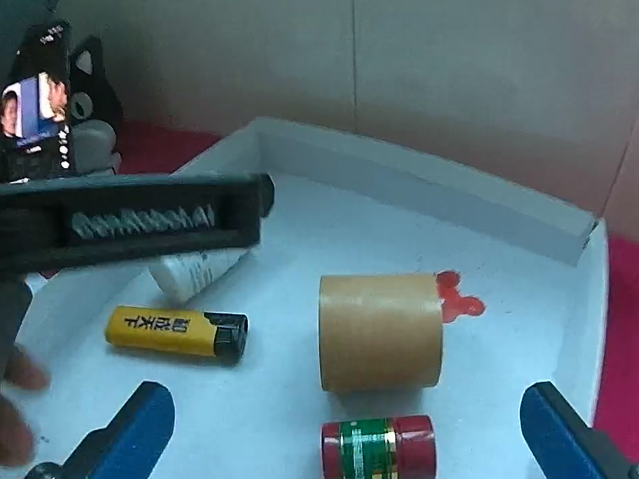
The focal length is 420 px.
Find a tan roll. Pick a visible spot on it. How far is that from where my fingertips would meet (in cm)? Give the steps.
Where the fingertips would meet: at (351, 375), depth: about 12.9 cm
Tan roll: at (378, 325), depth: about 15.5 cm
Ahead = object depth - fingertip depth = 15.5 - 12.9 = 2.6 cm
Right of the fingertips: about 1.1 cm
Down from the fingertips: about -1.2 cm
Straight-line distance = sqrt(ahead^2 + right^2 + down^2) = sqrt(2.6^2 + 1.1^2 + (-1.2)^2) = 3.1 cm
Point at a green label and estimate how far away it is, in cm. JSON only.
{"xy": [367, 441], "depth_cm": 13.7}
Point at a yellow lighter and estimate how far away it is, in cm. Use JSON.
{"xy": [207, 335], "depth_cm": 19.3}
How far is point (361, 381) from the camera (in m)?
0.156
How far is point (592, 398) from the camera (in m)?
0.137
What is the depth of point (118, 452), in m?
0.072
